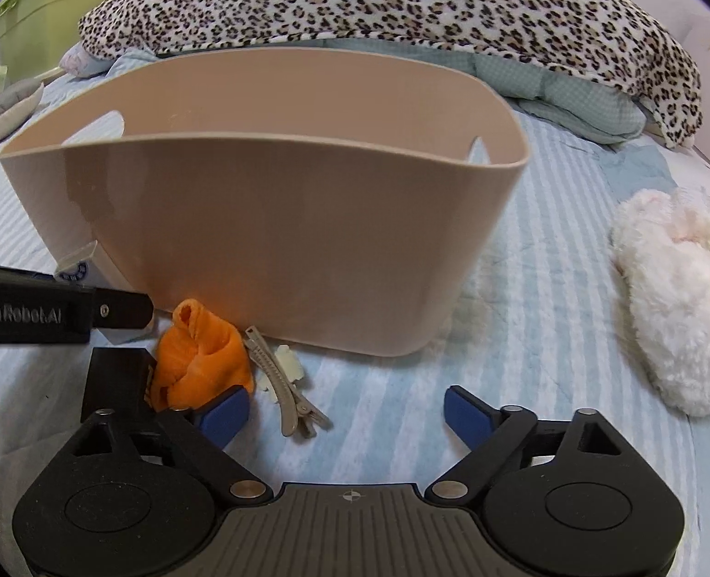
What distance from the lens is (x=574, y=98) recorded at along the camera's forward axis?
49.3 cm

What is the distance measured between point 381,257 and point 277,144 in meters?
0.051

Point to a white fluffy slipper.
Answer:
[665,299]

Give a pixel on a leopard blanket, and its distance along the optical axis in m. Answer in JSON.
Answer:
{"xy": [398, 22], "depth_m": 0.486}

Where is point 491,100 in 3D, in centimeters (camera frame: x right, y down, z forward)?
(8.2, -11.6, 17.4)

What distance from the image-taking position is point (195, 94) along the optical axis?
261 millimetres

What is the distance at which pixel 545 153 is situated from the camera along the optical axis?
1.364ft

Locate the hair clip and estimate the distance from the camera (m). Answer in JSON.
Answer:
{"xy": [283, 382], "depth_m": 0.152}

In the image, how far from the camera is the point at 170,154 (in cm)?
9.2

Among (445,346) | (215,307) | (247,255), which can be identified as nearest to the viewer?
(247,255)

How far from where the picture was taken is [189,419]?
0.290 feet

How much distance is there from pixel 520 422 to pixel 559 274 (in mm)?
203

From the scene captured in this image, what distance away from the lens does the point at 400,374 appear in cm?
17.7

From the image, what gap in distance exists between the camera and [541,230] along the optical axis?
276 millimetres

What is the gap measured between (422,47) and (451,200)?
62.6 centimetres

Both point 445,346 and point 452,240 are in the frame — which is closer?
point 452,240

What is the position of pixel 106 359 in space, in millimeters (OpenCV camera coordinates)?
(-118, 31, 129)

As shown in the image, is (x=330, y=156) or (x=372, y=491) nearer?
(x=372, y=491)

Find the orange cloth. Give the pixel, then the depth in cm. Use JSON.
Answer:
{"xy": [201, 355], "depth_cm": 14.9}

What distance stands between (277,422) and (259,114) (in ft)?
0.840

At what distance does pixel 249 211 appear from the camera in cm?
10.7
